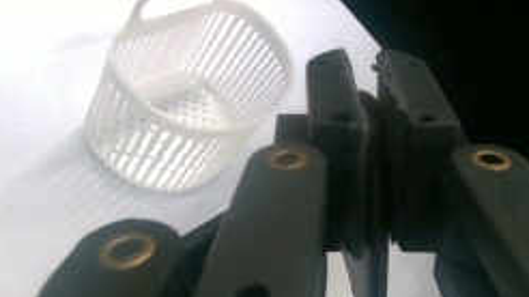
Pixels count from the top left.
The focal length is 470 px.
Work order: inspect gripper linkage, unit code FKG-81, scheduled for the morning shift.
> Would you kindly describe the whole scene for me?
A white plastic basket with slotted sides sits on a pale surface, with nothing visible inside it. The dark fingers and linkages of a gripper, with brass-coloured rings at some joints, fill the lower and right parts of the view. The upper right corner is black.
> Determine the length of the basket @ (188,93). Report lengths in centimetres. A rough figure will do.
15 centimetres
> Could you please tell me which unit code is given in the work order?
The unit code in the work order is FKG-81.
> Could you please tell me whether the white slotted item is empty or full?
It looks empty.
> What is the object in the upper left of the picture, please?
A white plastic basket.
> To pick up the basket @ (188,93), how wide is it across (centimetres)? A rough figure will do.
10 centimetres
